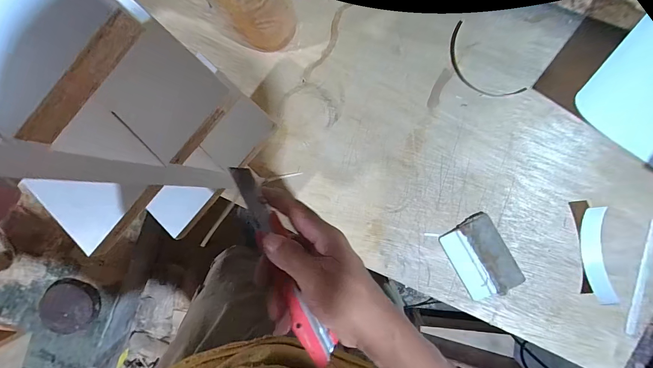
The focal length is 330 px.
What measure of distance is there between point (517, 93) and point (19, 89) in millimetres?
506

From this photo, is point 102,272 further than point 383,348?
Yes

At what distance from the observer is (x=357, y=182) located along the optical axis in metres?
0.475

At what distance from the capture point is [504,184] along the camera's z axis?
45.5 cm

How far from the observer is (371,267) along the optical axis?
0.475 m

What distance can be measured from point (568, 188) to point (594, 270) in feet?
0.372

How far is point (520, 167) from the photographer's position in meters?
0.453

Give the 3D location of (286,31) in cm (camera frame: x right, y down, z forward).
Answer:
(-5.3, -20.1, 42.9)

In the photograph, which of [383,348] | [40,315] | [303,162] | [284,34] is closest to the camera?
[383,348]

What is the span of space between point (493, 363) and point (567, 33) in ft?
2.902

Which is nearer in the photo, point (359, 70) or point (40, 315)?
point (359, 70)

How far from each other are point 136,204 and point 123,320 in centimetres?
101.7

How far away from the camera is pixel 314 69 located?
18.67 inches

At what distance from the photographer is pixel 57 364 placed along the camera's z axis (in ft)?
3.000

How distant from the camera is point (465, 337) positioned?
108.9 centimetres

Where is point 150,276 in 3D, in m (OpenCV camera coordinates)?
(-0.639, 0.337, 1.183)

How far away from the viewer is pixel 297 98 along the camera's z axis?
48.0 cm

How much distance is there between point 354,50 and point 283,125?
14.8cm

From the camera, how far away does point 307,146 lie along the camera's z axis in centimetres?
48.4

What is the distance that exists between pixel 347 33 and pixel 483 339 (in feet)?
3.316

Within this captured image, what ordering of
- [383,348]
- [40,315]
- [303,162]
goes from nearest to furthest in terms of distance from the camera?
[383,348] < [303,162] < [40,315]

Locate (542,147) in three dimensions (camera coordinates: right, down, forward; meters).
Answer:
(0.297, -0.050, 0.448)

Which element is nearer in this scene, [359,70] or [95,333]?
[359,70]
